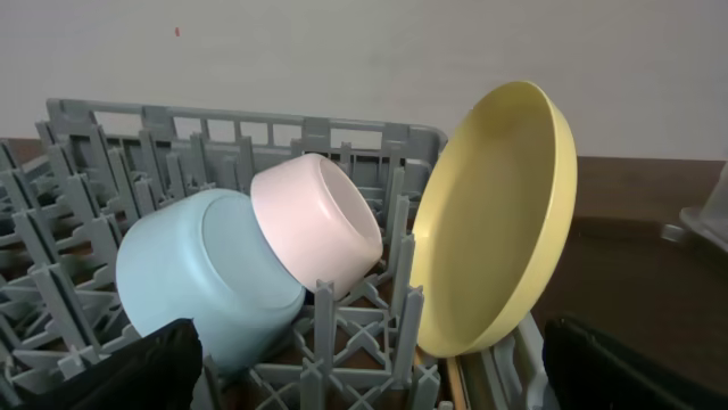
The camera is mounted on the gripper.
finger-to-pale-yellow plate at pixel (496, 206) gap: 19.4 cm.
